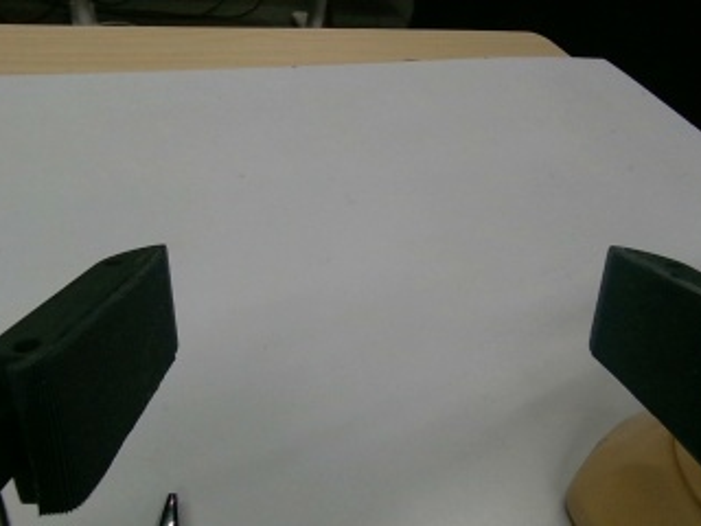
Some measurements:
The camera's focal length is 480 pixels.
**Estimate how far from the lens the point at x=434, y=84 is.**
15.7 inches

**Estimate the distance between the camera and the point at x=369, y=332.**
9.0 inches

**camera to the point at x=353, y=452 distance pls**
7.5 inches

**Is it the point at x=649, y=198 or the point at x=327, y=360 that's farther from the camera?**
the point at x=649, y=198

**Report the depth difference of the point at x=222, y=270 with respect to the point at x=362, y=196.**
-2.3 inches

